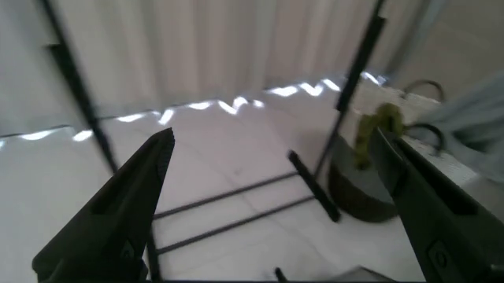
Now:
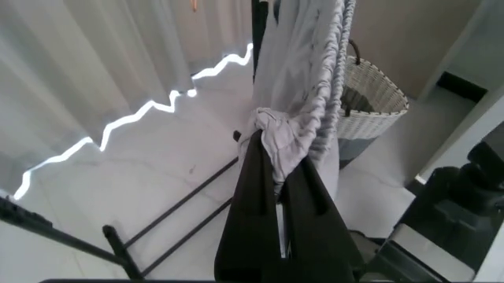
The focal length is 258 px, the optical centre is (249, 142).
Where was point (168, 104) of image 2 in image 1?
[231, 105]
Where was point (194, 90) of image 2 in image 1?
[261, 103]
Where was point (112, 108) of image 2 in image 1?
[184, 92]
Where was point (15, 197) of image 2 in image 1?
[75, 138]
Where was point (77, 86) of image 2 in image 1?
[167, 61]
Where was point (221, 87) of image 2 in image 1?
[287, 109]
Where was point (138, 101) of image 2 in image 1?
[208, 94]
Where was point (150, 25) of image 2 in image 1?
[249, 30]
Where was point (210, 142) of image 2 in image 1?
[262, 153]
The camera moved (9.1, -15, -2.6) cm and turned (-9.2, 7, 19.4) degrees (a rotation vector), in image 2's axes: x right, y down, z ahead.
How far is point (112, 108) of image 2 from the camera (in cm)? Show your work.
Same point in image 1: (184, 92)
Lens distortion: small
Corrected for the turn = (184, 92) rotated by (9.2, -7, -19.4) degrees = (125, 77)
Shift in y = 77 − 108 = -31 px
Pixels from centre = 77 − 142 = -65 px
Depth = (focal length × move down − pixels from centre × move ahead) ÷ shift = (258 × (-15) − (-65) × (-2.6)) ÷ (-31) = (-3870 − 169) ÷ (-31) = -4039 ÷ (-31) = 130.3 cm
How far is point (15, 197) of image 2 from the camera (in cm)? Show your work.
Same point in image 1: (75, 138)
Lens distortion: small
Corrected for the turn = (75, 138) rotated by (9.2, -7, -19.4) degrees = (28, 164)
Shift in y = 164 − 197 = -33 px
Pixels from centre = 164 − 142 = 22 px
Depth = (focal length × move down − pixels from centre × move ahead) ÷ shift = (258 × (-15) − 22 × (-2.6)) ÷ (-33) = (-3870 − (-57.2)) ÷ (-33) = -3812.8 ÷ (-33) = 115.5 cm
